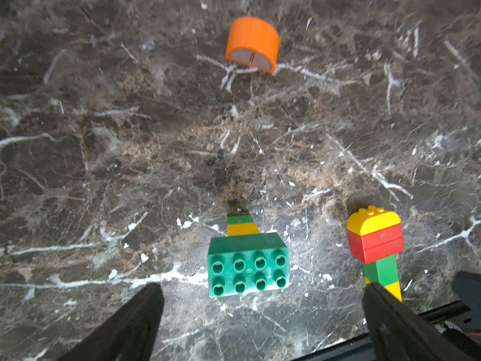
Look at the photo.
To be in line with the yellow brick at [250, 227], the fingertips should slide 1.1 cm to the left.
The remaining forward travel before the fingers are even with the small green brick at [234, 220] is 14.0 cm.
To grasp the small green brick at [234, 220], the jaws have to slide left.
In the gripper's forward direction, the gap from the tips to the yellow brick at [250, 227] measures 11.2 cm.
